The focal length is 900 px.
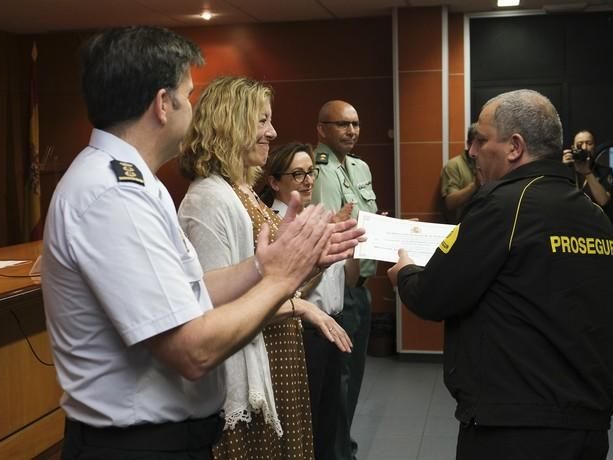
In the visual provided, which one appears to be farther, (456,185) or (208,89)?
(456,185)

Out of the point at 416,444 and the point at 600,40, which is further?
the point at 600,40

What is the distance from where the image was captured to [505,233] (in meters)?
2.22

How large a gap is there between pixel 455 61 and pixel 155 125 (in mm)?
5591

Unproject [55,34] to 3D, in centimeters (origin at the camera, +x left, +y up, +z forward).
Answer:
(223, 174, 798)

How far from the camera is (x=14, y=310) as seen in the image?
3502 mm

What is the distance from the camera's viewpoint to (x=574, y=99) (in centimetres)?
703

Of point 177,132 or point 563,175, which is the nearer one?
point 177,132

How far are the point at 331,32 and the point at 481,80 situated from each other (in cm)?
132

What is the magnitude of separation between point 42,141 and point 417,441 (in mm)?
4792

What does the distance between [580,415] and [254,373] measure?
88 centimetres

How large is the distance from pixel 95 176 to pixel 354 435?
3733 millimetres

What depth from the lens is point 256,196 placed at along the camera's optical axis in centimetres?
287

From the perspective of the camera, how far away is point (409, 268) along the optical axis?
8.41ft

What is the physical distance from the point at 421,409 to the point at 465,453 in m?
3.27

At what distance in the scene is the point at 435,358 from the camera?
22.9 feet

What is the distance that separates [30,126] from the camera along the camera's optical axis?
7.83m

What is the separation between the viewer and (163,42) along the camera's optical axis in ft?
5.43

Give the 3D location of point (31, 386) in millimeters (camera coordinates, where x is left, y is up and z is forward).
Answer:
(1110, -632, 3621)

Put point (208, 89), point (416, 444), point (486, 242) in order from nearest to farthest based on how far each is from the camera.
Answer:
point (486, 242) → point (208, 89) → point (416, 444)

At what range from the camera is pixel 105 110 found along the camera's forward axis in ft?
5.38

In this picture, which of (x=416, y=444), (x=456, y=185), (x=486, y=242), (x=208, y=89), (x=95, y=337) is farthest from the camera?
(x=456, y=185)

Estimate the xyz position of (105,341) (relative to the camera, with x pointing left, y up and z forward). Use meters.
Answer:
(0.35, -0.19, 1.56)
